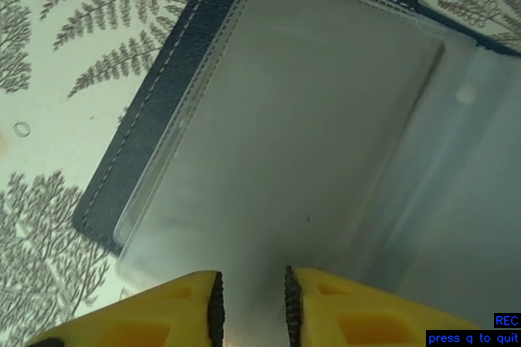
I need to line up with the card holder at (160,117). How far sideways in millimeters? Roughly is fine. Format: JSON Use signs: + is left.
{"left_mm": 28}
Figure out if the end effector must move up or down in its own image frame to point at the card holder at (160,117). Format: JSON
{"estimate": "up"}
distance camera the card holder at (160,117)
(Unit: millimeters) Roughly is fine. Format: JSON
{"estimate_mm": 128}
